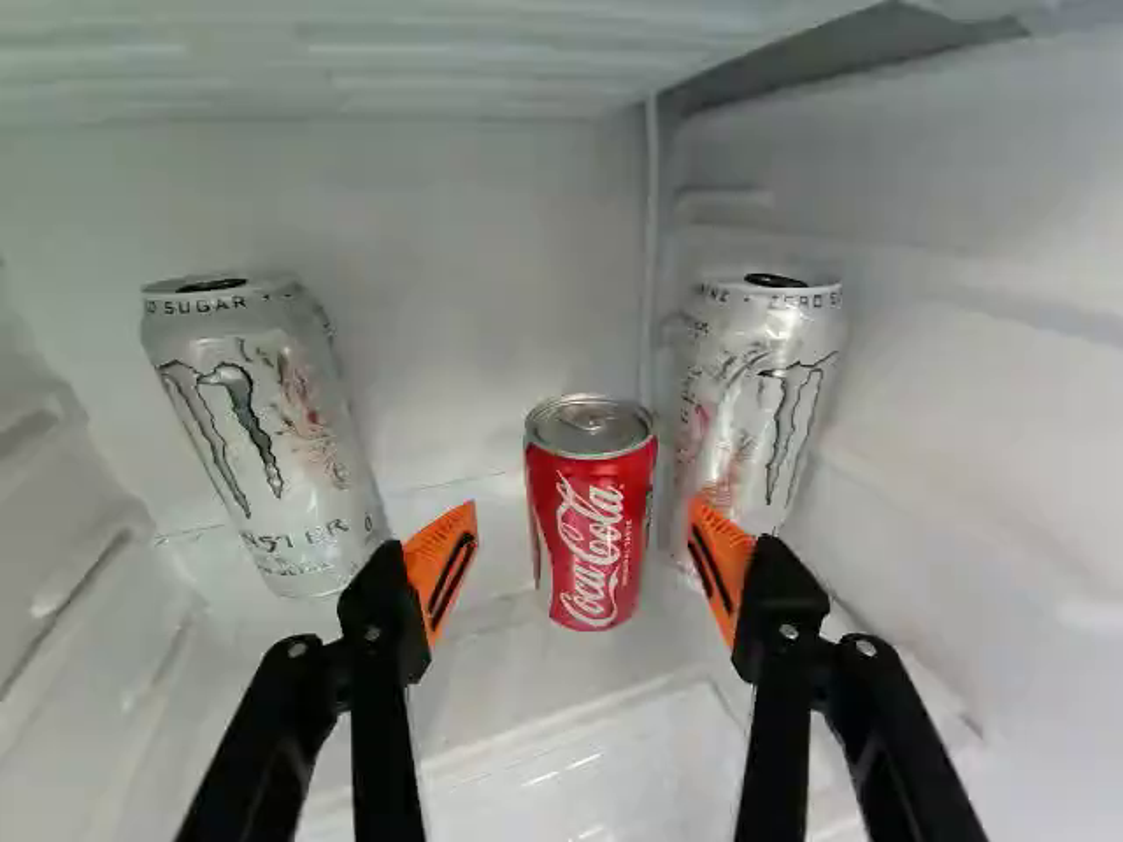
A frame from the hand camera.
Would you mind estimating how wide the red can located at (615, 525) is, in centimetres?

around 5.0 cm

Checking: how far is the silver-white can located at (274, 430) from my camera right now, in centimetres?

around 17.2 cm

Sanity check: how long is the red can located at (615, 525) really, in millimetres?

around 110 mm

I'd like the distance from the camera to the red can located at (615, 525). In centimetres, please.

around 16.8 cm

